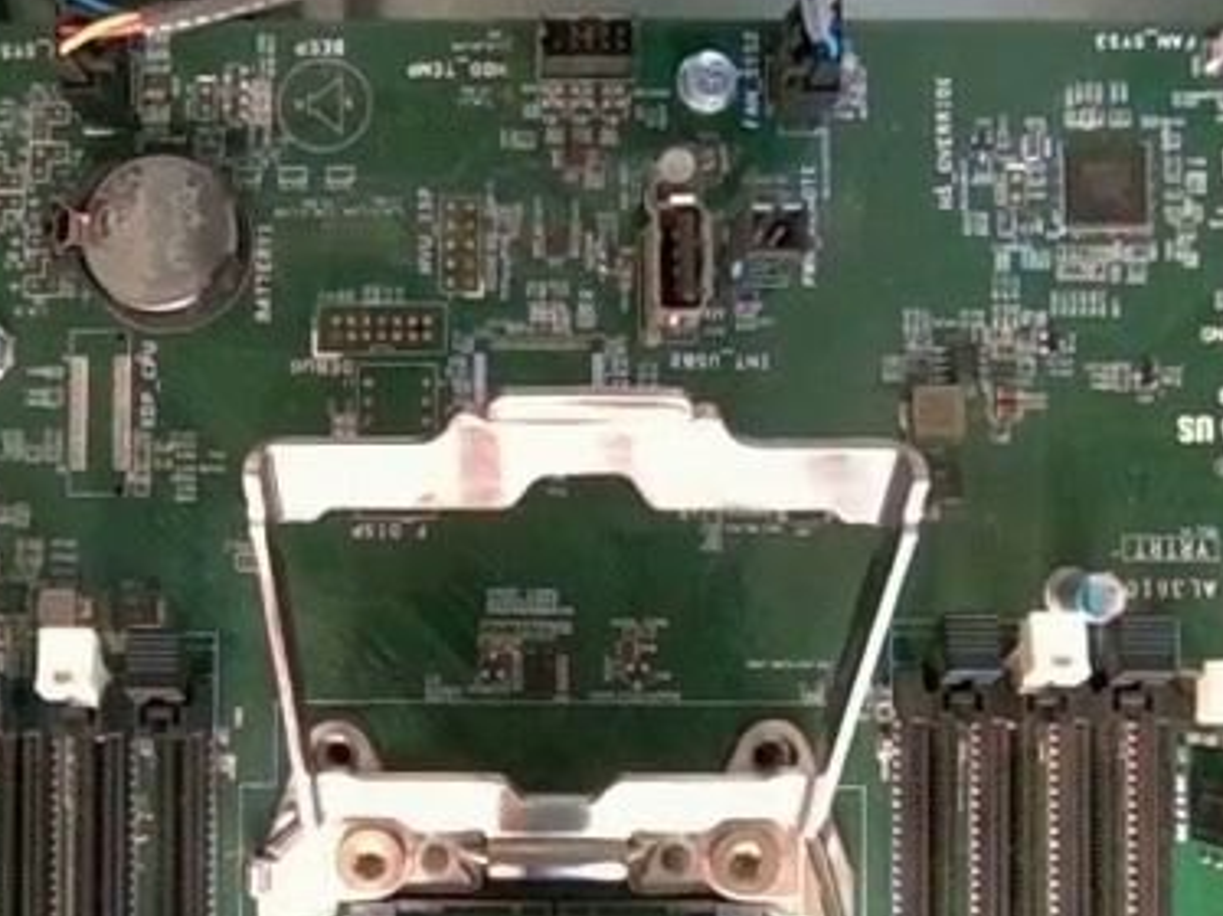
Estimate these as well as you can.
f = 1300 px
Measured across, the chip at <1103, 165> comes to 1.1 cm.
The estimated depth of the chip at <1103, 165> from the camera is 16.7 cm.
